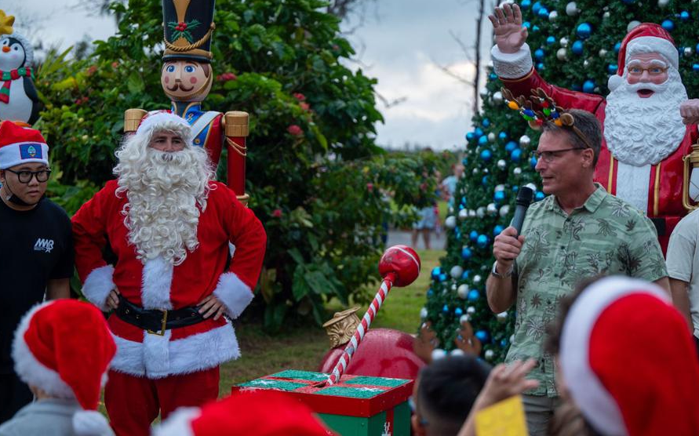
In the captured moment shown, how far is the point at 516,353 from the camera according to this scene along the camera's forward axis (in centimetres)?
350

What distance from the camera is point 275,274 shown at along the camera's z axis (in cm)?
902

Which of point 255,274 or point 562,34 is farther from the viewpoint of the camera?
point 562,34

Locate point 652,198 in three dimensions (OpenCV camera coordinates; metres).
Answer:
(1.69, -0.11, 4.67)

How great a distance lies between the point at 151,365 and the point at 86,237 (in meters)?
0.76

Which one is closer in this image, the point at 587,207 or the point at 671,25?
the point at 587,207

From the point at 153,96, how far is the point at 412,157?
3.40m

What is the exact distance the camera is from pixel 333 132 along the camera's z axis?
377 inches

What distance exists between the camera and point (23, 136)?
404 centimetres

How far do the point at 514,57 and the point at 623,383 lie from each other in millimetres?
3314

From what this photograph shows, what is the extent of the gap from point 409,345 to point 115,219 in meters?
2.18

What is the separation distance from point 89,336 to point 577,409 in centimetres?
146

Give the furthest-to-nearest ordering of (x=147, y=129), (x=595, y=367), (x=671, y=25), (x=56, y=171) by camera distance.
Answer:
1. (x=56, y=171)
2. (x=671, y=25)
3. (x=147, y=129)
4. (x=595, y=367)

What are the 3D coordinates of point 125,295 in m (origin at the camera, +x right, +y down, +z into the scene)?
(-1.10, 0.38, 4.10)

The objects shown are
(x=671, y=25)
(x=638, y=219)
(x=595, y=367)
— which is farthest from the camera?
(x=671, y=25)

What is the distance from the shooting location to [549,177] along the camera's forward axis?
3512mm

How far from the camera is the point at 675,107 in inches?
187

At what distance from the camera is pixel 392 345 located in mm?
5394

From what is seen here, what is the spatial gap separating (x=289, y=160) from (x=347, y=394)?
5.15m

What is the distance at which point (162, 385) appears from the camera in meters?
4.04

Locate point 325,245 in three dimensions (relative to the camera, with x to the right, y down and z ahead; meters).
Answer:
(-0.28, 0.31, 9.51)

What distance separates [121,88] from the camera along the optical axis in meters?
8.21

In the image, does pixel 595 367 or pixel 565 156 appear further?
pixel 565 156
